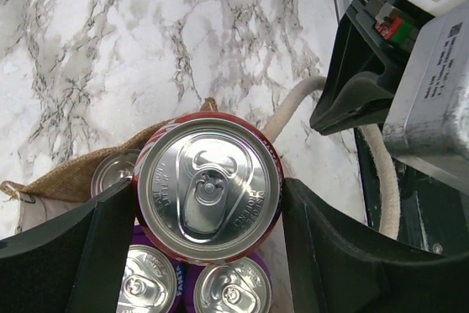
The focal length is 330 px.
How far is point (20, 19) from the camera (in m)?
0.364
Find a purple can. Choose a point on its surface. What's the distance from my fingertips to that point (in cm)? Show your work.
Where the fingertips would meet: at (209, 186), depth ~ 14.9 cm
Purple can: at (228, 296), depth ~ 22.3 cm
Ahead = object depth - fingertip depth = 22.3 - 14.9 = 7.4 cm
Right of the fingertips ~ 0.9 cm
Down from the fingertips ~ 8.4 cm
Straight-line distance = sqrt(ahead**2 + right**2 + down**2) = sqrt(7.4**2 + 0.9**2 + 8.4**2) = 11.2 cm
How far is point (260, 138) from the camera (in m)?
0.133
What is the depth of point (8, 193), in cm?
18.5
